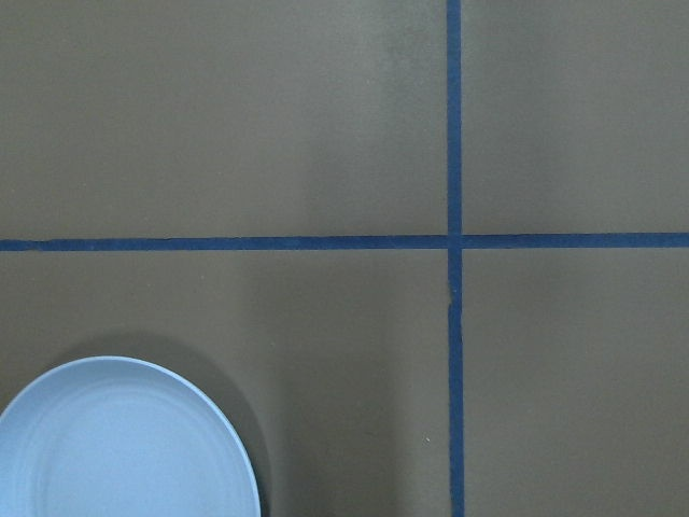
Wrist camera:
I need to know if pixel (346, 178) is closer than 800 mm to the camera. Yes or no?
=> Yes
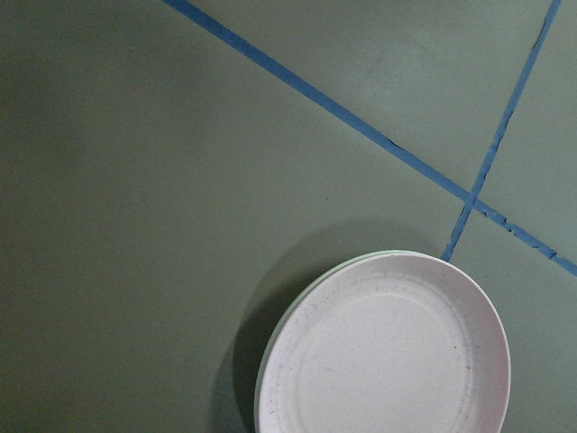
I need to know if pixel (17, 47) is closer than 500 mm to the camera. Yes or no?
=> Yes
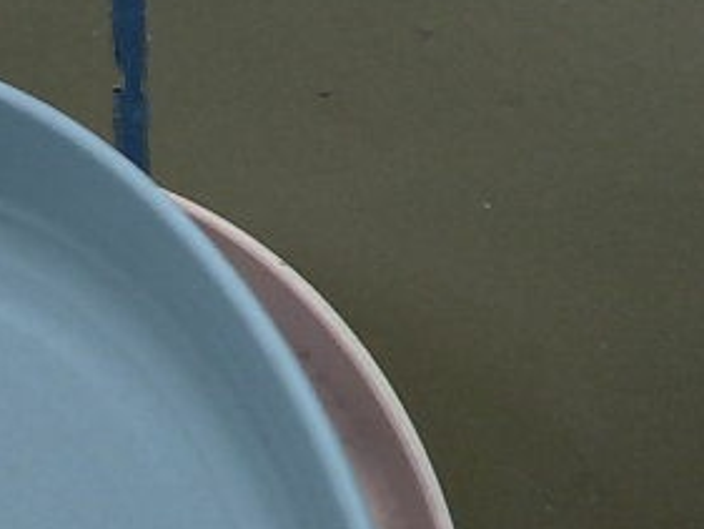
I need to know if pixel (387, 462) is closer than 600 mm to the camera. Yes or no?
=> Yes
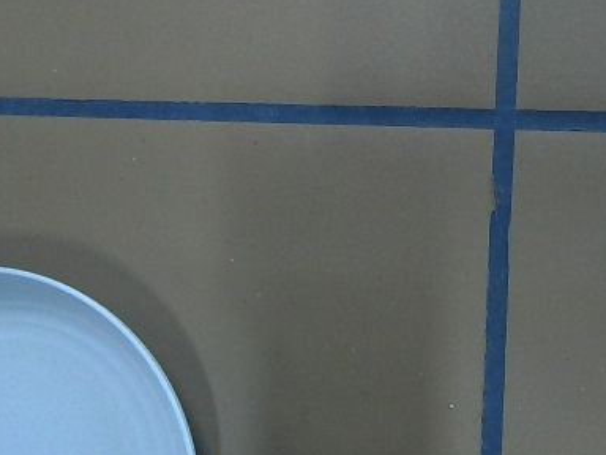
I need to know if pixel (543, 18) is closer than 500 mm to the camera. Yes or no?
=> Yes
